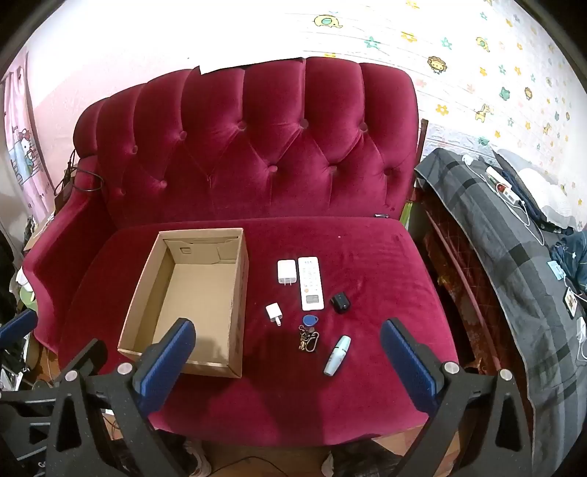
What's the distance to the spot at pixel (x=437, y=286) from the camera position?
Depth: 77.6 centimetres.

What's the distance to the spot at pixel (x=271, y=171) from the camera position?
Depth: 63.4 centimetres.

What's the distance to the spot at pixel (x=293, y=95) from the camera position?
Depth: 52.2 centimetres.

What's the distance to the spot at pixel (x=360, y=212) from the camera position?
Depth: 71.0 centimetres.

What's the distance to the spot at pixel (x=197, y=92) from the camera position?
Depth: 49.7 centimetres.

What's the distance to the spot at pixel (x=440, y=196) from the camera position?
Depth: 68.9 centimetres.

